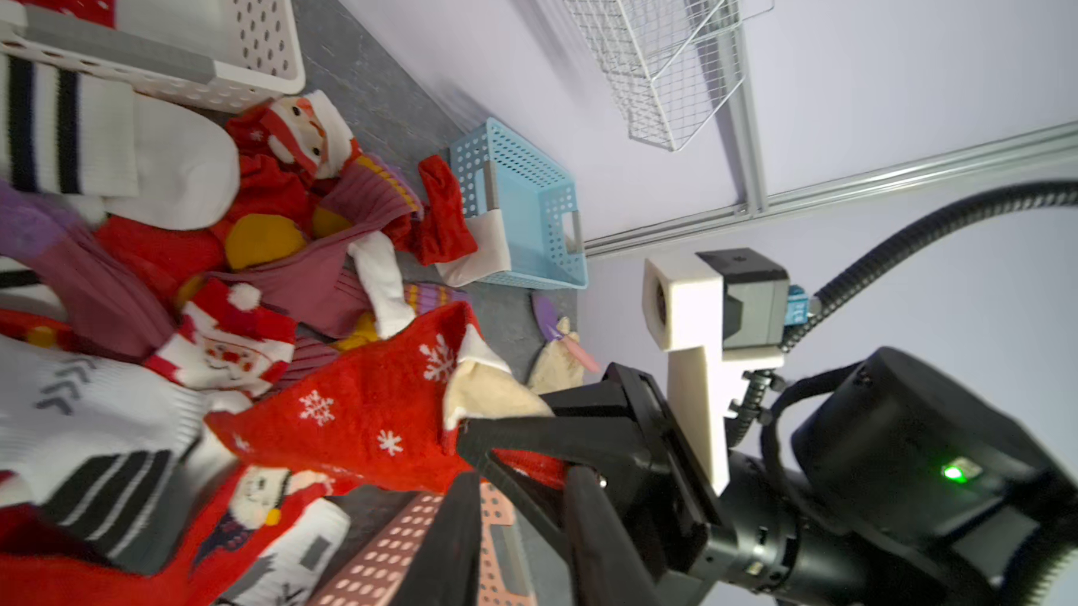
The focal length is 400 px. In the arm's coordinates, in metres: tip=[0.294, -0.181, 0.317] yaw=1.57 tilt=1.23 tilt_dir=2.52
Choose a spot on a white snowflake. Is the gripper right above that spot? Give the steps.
White snowflake: pixel (314, 403)
Going straight down, the gripper lands at: (136, 470)
Gap right in the image: about 0.011 m
Gap up in the image: about 0.025 m
Image right, in the arm's axes = (cos(yaw), sin(yaw)) = (cos(1.57), sin(1.57)) = (0.001, 1.000)
Image up, in the arm's axes = (-sin(yaw), cos(yaw)) = (-1.000, 0.001)
Move = gap right * image right + gap up * image up = 0.011 * (0.001, 1.000) + 0.025 * (-1.000, 0.001) = (-0.025, 0.011) m
Goal = tip + move = (0.294, -0.181) + (-0.025, 0.011) = (0.269, -0.170) m
Distance to move = sqrt((-0.025)^2 + 0.011^2) = 0.027 m
Lined up (within 0.02 m)? 0.027 >= 0.02, so no
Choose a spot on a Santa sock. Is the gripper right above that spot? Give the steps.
Santa sock: pixel (231, 342)
Going straight down, the gripper lands at: (136, 470)
Gap right in the image: about 0.043 m
Gap up in the image: about 0.074 m
Image right, in the arm's axes = (cos(yaw), sin(yaw)) = (cos(1.57), sin(1.57)) = (0.001, 1.000)
Image up, in the arm's axes = (-sin(yaw), cos(yaw)) = (-1.000, 0.001)
Move = gap right * image right + gap up * image up = 0.043 * (0.001, 1.000) + 0.074 * (-1.000, 0.001) = (-0.074, 0.043) m
Goal = tip + move = (0.294, -0.181) + (-0.074, 0.043) = (0.220, -0.138) m
Distance to move = sqrt((-0.074)^2 + 0.043^2) = 0.086 m
Lined up (within 0.02 m)? 0.086 >= 0.02, so no
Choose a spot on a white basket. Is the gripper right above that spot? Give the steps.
White basket: pixel (231, 22)
Going straight down, the gripper lands at: (136, 470)
Gap right in the image: about -0.013 m (as if seen from straight overhead; perspective puts the point's pixel right of the landing spot)
Gap up in the image: about 0.323 m
Image right, in the arm's axes = (cos(yaw), sin(yaw)) = (cos(1.57), sin(1.57)) = (0.001, 1.000)
Image up, in the arm's axes = (-sin(yaw), cos(yaw)) = (-1.000, 0.001)
Move = gap right * image right + gap up * image up = -0.013 * (0.001, 1.000) + 0.323 * (-1.000, 0.001) = (-0.323, -0.013) m
Goal = tip + move = (0.294, -0.181) + (-0.323, -0.013) = (-0.029, -0.194) m
Distance to move = sqrt((-0.323)^2 + (-0.013)^2) = 0.323 m
Lined up (within 0.02 m)? 0.323 >= 0.02, so no
